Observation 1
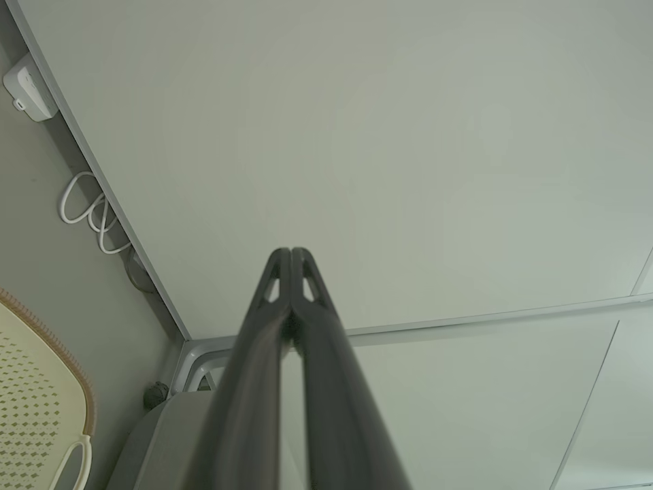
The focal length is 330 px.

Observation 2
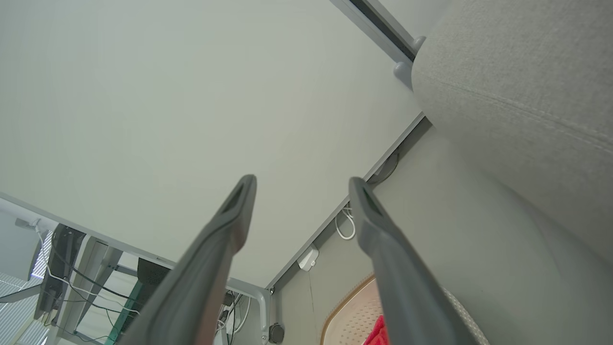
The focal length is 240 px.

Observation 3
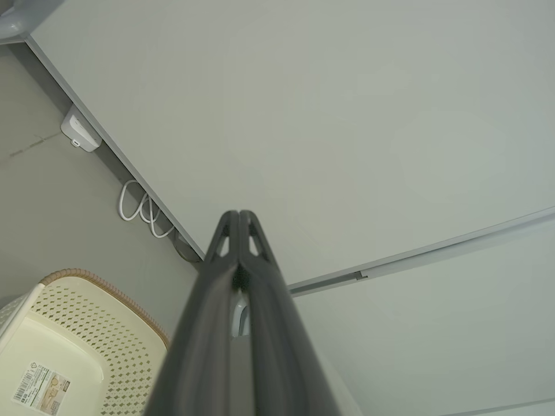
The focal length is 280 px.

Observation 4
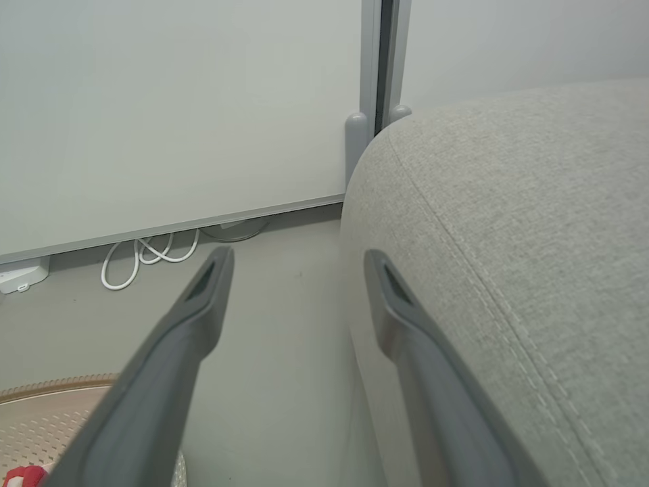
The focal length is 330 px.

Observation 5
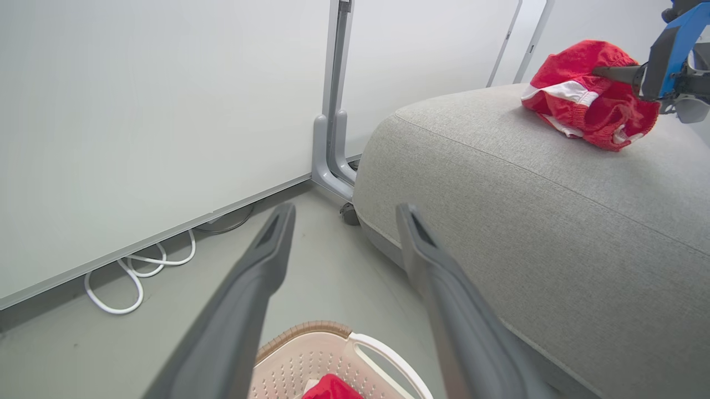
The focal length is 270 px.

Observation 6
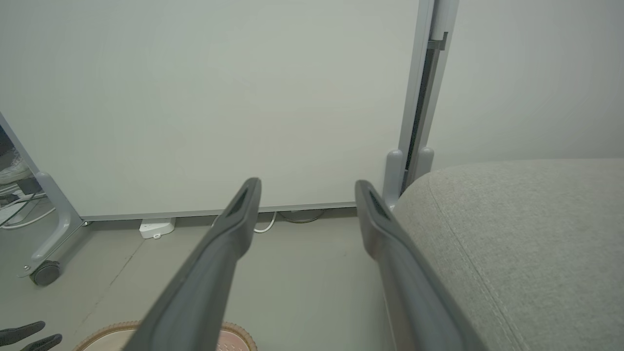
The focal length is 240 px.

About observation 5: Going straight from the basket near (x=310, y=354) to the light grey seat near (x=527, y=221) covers 0.319 m.
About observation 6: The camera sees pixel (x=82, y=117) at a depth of 0.534 m.
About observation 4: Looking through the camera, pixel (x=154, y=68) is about 0.448 m away.
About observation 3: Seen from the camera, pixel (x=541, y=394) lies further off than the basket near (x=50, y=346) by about 0.906 m.
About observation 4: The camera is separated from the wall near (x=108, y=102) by 0.460 m.
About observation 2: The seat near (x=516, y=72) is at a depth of 0.205 m.
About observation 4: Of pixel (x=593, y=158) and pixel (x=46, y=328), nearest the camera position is pixel (x=593, y=158).
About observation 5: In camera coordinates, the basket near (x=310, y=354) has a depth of 0.336 m.
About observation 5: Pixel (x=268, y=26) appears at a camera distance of 0.480 m.
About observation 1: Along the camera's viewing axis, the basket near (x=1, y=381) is 0.410 m out.
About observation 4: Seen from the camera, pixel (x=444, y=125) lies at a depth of 0.275 m.
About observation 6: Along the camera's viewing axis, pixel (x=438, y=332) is 0.052 m out.
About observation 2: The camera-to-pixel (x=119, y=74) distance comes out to 0.556 m.
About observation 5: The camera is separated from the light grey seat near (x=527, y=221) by 0.334 m.
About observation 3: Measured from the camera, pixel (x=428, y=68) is 0.586 m away.
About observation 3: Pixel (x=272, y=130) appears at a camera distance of 0.650 m.
